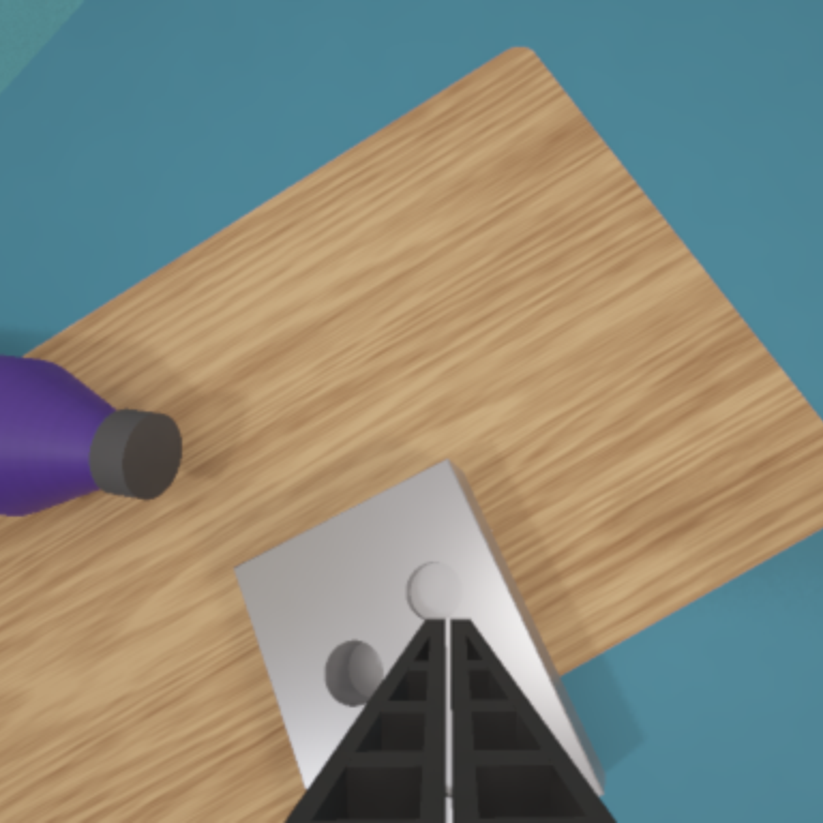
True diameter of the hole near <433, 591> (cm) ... 2 centimeters
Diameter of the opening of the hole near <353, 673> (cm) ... 2 centimeters
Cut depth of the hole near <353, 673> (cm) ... 2 centimeters
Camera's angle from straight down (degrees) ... 23°
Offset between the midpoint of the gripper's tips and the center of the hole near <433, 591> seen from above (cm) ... 2 centimeters
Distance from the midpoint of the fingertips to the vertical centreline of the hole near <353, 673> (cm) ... 4 centimeters
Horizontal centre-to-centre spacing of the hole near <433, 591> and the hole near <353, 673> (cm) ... 3 centimeters
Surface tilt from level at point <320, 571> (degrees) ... 0°
